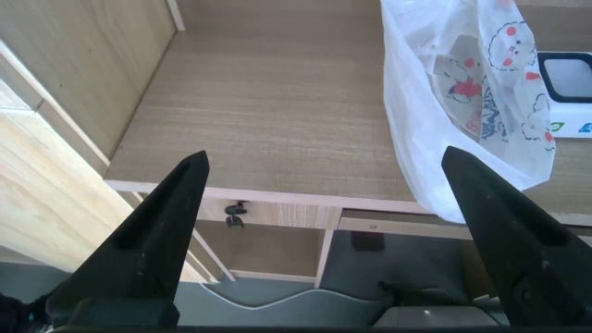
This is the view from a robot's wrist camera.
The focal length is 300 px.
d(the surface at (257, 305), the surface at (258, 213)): 23.8 inches
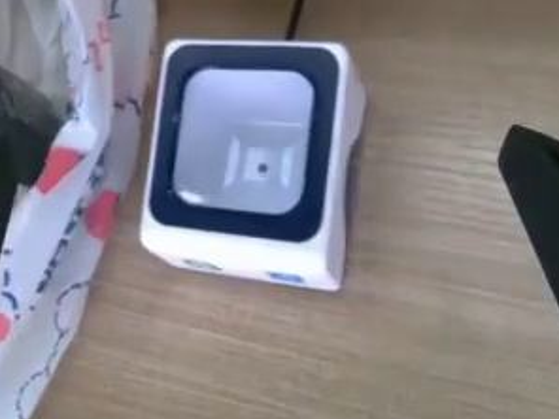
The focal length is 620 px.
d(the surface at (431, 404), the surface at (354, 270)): 2.9 inches
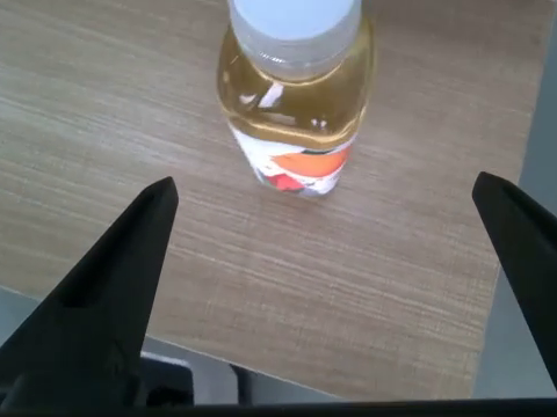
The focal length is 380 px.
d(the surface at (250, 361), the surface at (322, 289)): 2.9 inches
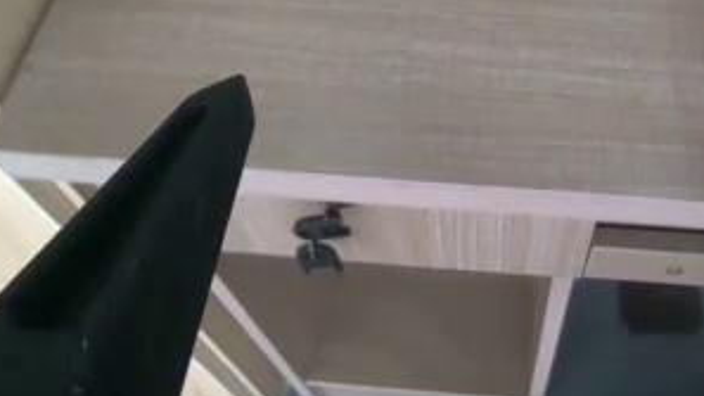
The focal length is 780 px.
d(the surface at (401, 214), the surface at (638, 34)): 6.4 inches
